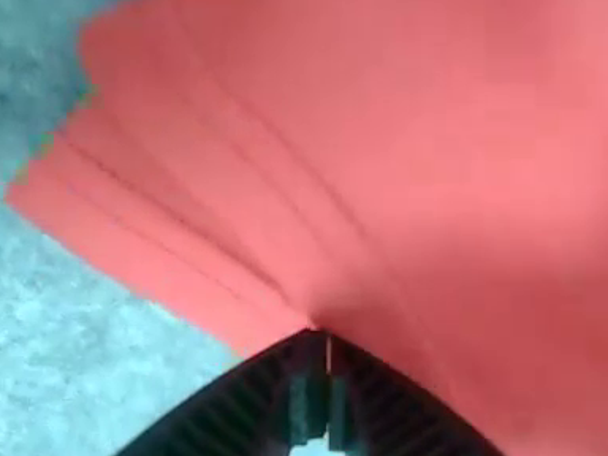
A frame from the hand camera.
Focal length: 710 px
The photo places pixel (439, 46) at a depth of 92 millimetres.
The distance from the camera to pixel (366, 89) is 98 millimetres.
Measured from the camera, the closer of pixel (357, 51) and pixel (18, 231) is pixel (357, 51).
Pixel (95, 132) lies at roughly 111 millimetres from the camera.
